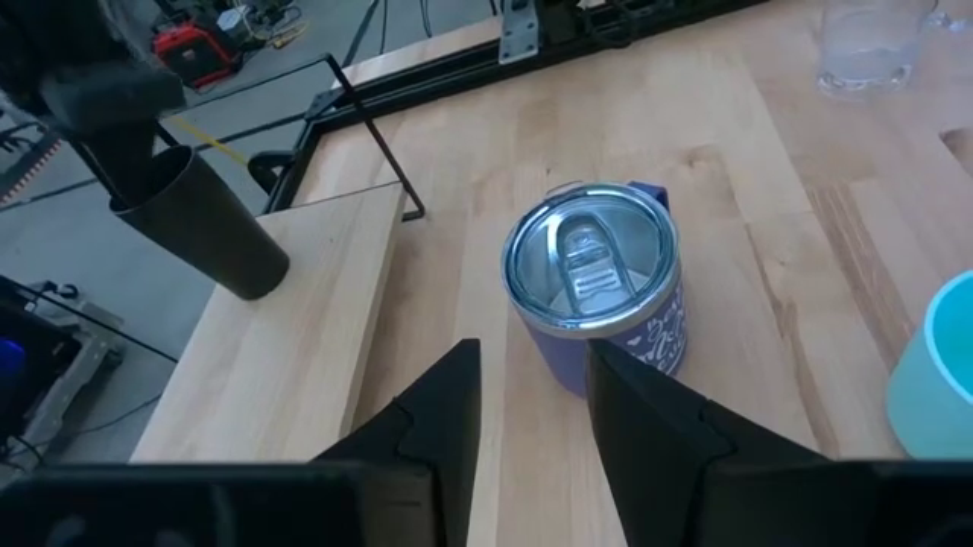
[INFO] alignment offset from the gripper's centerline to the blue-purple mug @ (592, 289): right by 4.4 centimetres, then down by 4.0 centimetres
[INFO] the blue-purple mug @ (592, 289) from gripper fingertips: 16.0 centimetres
